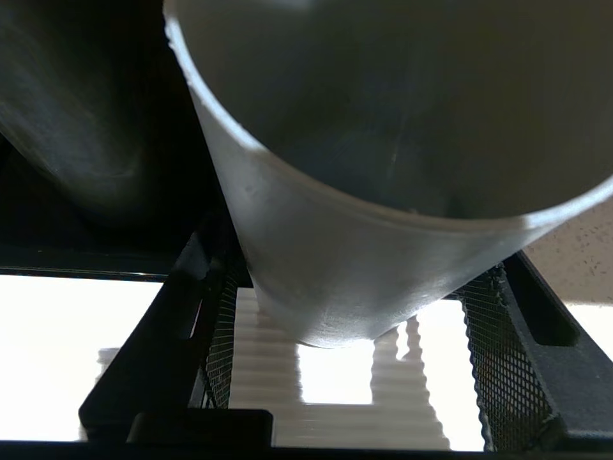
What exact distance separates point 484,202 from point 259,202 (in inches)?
2.43

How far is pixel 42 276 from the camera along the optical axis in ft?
0.50

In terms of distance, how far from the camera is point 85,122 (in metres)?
0.11

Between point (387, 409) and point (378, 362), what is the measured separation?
0.02 m

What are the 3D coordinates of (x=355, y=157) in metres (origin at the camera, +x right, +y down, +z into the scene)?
(0.016, -0.023, 0.135)

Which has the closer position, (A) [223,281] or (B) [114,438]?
(B) [114,438]

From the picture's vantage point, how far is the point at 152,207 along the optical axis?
156 mm

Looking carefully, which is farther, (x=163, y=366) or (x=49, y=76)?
(x=49, y=76)

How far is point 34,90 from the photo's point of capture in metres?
0.10

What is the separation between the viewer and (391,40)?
10.4 cm

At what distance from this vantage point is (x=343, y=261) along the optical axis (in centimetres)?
6.2

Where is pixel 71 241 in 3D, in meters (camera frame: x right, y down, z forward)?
(-0.091, 0.004, 0.162)

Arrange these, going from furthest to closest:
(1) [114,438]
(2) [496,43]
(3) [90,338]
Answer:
1. (3) [90,338]
2. (2) [496,43]
3. (1) [114,438]

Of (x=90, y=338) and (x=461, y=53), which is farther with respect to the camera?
(x=90, y=338)

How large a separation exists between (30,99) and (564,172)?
120 mm

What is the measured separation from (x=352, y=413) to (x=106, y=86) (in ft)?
0.41

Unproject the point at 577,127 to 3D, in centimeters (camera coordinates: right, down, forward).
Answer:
(4.8, -1.8, 7.2)

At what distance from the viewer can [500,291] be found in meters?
0.09

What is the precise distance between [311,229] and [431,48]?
0.230 ft

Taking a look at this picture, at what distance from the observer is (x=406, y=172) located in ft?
0.43

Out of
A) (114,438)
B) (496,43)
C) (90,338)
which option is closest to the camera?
(114,438)

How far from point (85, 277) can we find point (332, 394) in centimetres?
10.0

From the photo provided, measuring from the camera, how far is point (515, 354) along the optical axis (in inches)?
3.25
